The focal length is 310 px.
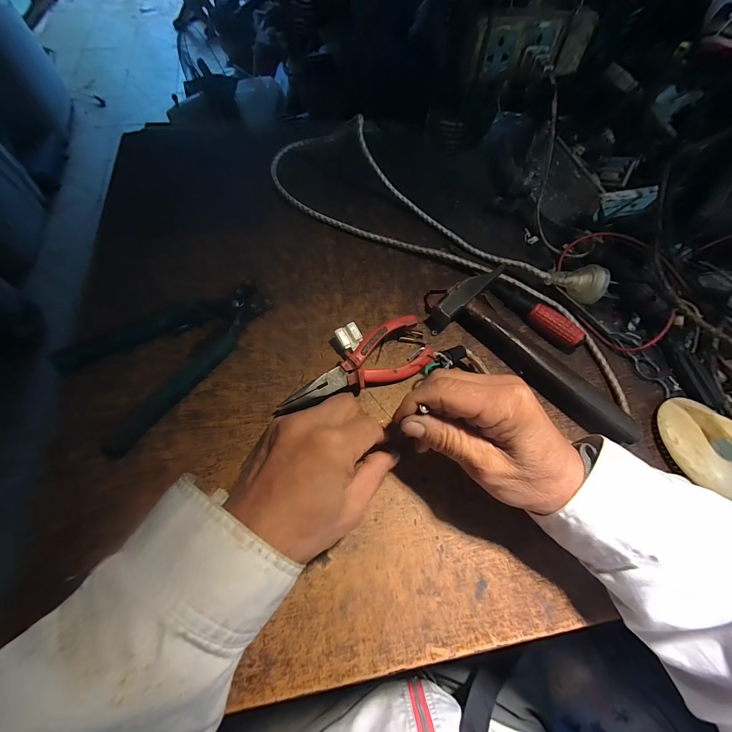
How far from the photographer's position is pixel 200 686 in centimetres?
15.3

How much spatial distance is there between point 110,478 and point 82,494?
0.061 ft

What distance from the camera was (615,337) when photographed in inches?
13.18

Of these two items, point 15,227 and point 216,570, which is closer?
point 216,570

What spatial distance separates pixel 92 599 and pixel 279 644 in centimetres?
11.6

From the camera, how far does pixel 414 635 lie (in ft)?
0.720

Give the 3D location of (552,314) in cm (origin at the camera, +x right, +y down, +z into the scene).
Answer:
(18.9, -5.2, 31.9)

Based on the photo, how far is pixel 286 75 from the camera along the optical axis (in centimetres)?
148.6

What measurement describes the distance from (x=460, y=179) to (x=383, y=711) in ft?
2.140

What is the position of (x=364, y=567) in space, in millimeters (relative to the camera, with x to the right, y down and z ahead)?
(-1, 150, 234)

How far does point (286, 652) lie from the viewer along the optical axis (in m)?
0.209

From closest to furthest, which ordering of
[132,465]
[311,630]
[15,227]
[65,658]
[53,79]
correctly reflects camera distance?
1. [65,658]
2. [311,630]
3. [132,465]
4. [15,227]
5. [53,79]

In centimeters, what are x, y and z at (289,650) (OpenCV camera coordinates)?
(-5.1, 18.9, 20.9)

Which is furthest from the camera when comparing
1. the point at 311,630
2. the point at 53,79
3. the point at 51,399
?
the point at 53,79

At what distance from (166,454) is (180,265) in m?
0.192

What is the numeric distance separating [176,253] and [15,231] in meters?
1.479

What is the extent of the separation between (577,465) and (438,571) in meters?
0.127

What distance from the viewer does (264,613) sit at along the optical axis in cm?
17.2

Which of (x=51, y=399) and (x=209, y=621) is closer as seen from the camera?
(x=209, y=621)

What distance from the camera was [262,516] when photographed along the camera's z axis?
179 mm

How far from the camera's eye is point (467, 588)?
0.770ft

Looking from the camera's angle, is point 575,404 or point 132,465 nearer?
point 132,465

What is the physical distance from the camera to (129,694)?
0.445 feet
